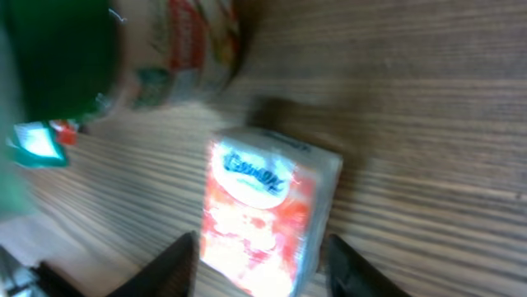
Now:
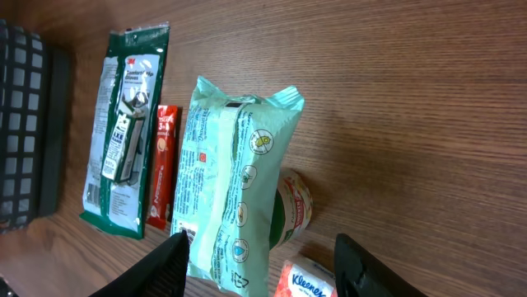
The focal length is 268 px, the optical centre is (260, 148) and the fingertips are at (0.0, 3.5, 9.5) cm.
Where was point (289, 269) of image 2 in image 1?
[214, 147]
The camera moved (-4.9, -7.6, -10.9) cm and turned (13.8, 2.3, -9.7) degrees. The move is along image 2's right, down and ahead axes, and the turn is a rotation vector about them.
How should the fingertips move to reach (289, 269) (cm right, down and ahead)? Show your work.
Same point in image 1: (214, 147)
Lens distortion: small
Corrected for the turn = (214, 147) rotated by (-13.8, -2.3, 9.7) degrees = (197, 204)
Disparity in x = 197 − 289 = -92 px
Pixels from centre = 197 − 260 = -63 px
Depth = (focal length × move right − pixels from centre × move ahead) / disparity = (268 × (-4.9) − (-63) × (-10.9)) / (-92) = (-1313.2 − 686.7) / (-92) = -1999.9 / (-92) = 21.7 cm
Right of the camera = (x − centre x) × depth / focal length = (289 − 260) × 21.7 / 268 = 2.3 cm
Down from the camera = (y − centre y) × depth / focal length = (269 − 148) × 21.7 / 268 = 9.8 cm
Offset = (right, down, depth) − fingertips = (2.3, 9.8, 21.7) − (0.0, 3.5, 9.5) = (2.3, 6.3, 12.2) cm
Between the fingers? no
